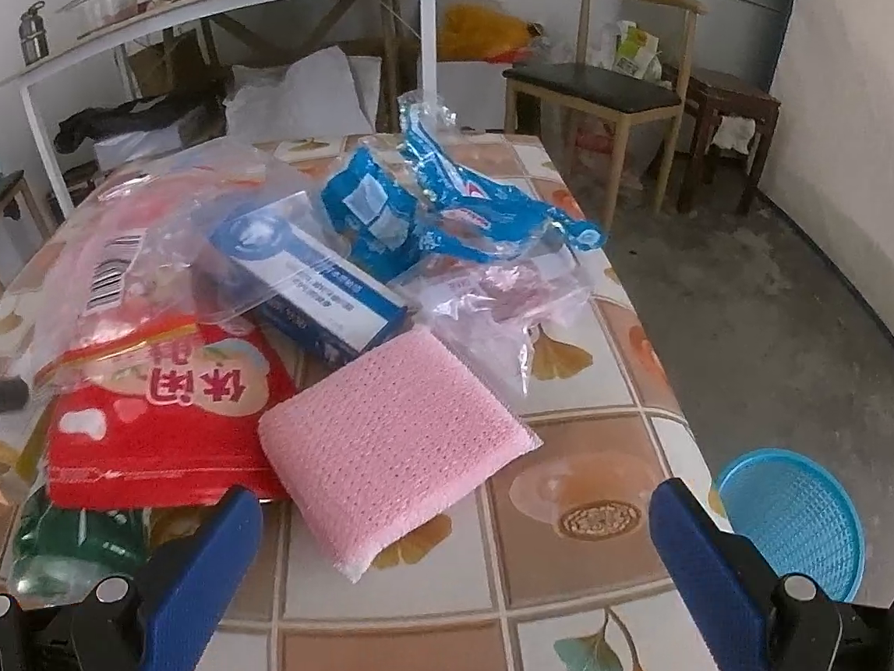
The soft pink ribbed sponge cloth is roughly 10.0 centimeters across.
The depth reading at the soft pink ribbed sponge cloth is 20.4 centimeters.
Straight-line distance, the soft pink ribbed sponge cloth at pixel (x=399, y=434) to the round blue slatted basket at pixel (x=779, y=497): 63.0 centimeters.
